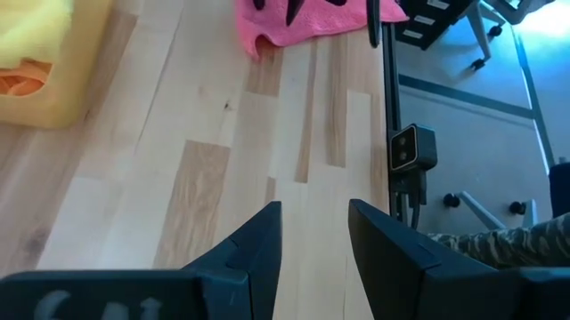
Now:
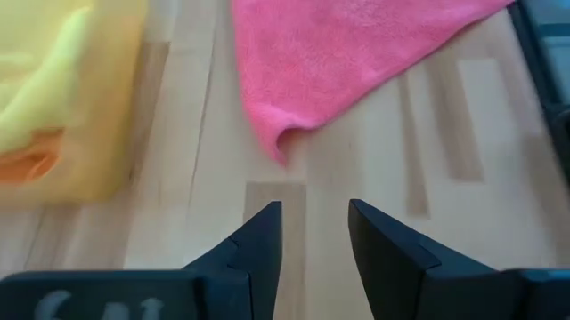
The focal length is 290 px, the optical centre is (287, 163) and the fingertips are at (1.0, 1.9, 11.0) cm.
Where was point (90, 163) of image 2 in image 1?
[63, 95]
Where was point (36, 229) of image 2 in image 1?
out of view
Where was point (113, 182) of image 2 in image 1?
[69, 118]
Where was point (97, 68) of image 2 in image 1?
[79, 23]
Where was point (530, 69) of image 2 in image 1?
[385, 103]
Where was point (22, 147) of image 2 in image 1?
[8, 68]
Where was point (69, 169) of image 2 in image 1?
[45, 96]
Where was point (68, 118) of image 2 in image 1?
[56, 56]
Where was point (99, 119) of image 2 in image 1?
[75, 63]
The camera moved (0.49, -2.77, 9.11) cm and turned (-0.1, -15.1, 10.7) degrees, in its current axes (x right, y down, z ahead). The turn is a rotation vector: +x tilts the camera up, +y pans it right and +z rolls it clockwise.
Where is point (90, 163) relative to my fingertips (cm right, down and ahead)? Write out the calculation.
In image 1: (63, 95)
Lens distortion: small
Without the rotation = (63, 95) rotated by (0.1, 15.1, -10.7) degrees = (159, 135)
Shift in x = 159 - 90 = 69 px
Pixels from centre = 159 - 287 = -128 px
Depth = (focal length × move right - pixels from centre × move ahead) / shift = (290 × 0.49 - (-128) × 9.11) / 69 = (142.1 - (-1166.08)) / 69 = 1308.18 / 69 = 19.0 cm
Right of the camera ≈ -13.1 cm
Down from the camera ≈ 0.0 cm
Offset = (right, down, depth) - fingertips = (-13.1, 0.0, 19.0) - (1.0, 1.9, 11.0) = (-14.1, -1.9, 8.0) cm
Is that point where the fingertips would close? no
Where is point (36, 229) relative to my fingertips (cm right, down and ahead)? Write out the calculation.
In image 1: out of view, so can't triangulate
Estimated depth ≈ 22.4 cm
Right of the camera ≈ -19.8 cm
Down from the camera ≈ 5.2 cm
Offset = (right, down, depth) - fingertips = (-19.8, 5.2, 22.4) - (1.0, 1.9, 11.0) = (-20.8, 3.3, 11.4) cm
Is that point where the fingertips would close? no
